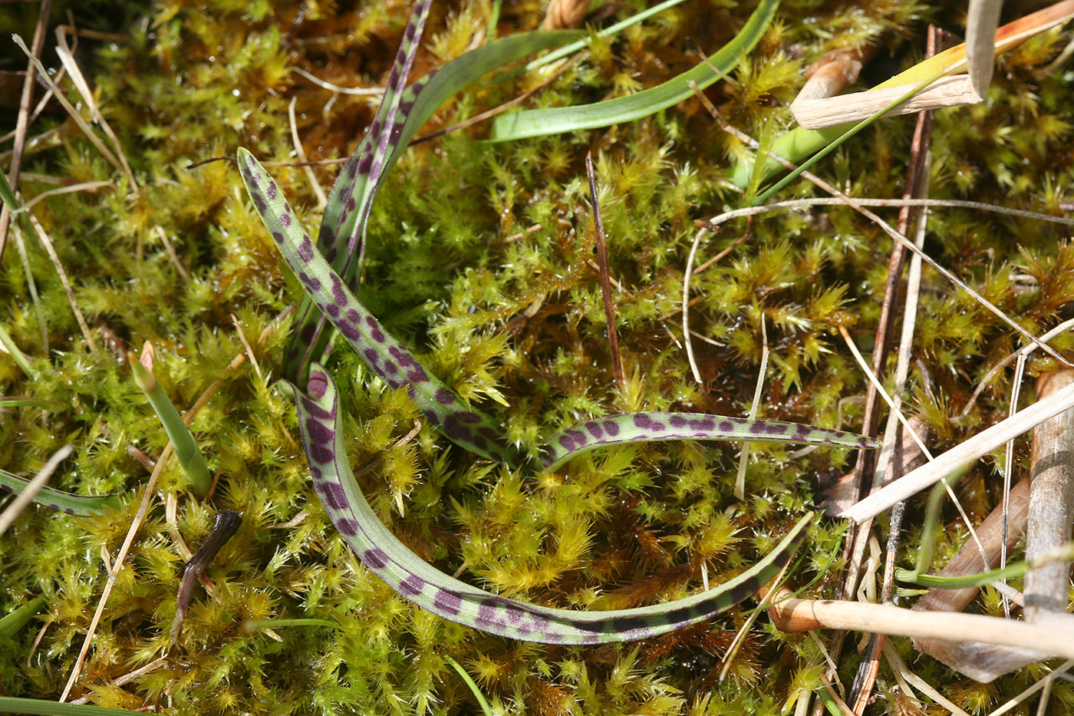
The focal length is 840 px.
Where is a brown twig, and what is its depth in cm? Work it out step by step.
Location: (901, 370)
Opposite edges: (858, 714), (933, 31)
Span in pixels = sqrt((933 - 858)^2 + (714 - 31)^2) = 687 px
True span: about 13.1 cm
Distance from the camera = focal length * true span / span in pixels = 840 * 13.1 / 687 = 16.0 cm
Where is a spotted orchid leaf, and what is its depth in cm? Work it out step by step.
Location: (480, 600)
Opposite edges: (317, 493), (708, 617)
Span in pixels = sqrt((708 - 317)^2 + (617 - 493)^2) = 410 px
True span: about 6.6 cm
Distance from the camera = focal length * true span / span in pixels = 840 * 6.6 / 410 = 13.5 cm
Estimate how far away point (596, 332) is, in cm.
16.1
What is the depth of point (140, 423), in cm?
15.5
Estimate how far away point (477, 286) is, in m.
0.163
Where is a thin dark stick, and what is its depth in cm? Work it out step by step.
Location: (604, 272)
Opposite edges: (588, 152), (620, 386)
Span in pixels = sqrt((620 - 588)^2 + (386 - 152)^2) = 236 px
True span: about 4.3 cm
Distance from the camera = focal length * true span / span in pixels = 840 * 4.3 / 236 = 15.3 cm
